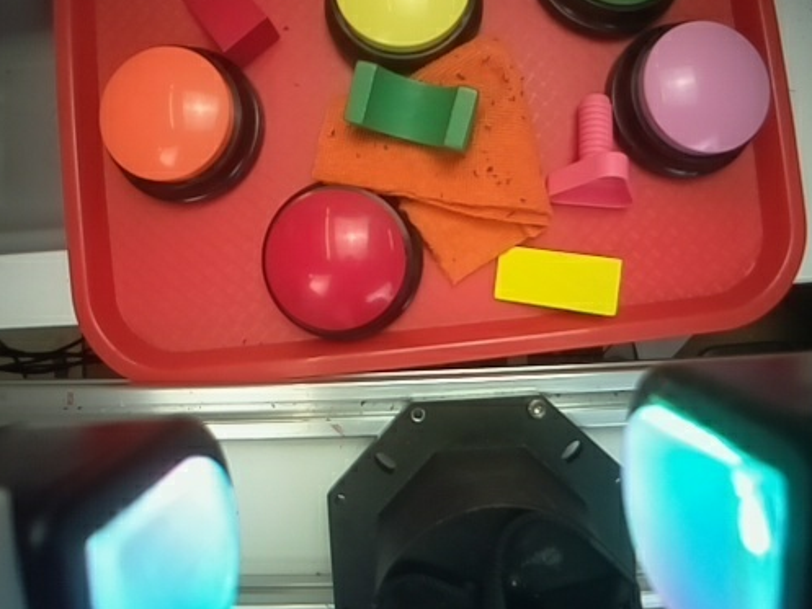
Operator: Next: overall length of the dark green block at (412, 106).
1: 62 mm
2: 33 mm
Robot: 1
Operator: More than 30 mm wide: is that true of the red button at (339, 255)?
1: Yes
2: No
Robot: 1
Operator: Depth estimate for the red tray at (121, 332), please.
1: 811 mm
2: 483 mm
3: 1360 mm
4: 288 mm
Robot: 4
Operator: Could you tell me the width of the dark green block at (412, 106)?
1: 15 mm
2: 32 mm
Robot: 2
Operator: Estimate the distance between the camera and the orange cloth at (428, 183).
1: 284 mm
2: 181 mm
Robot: 1
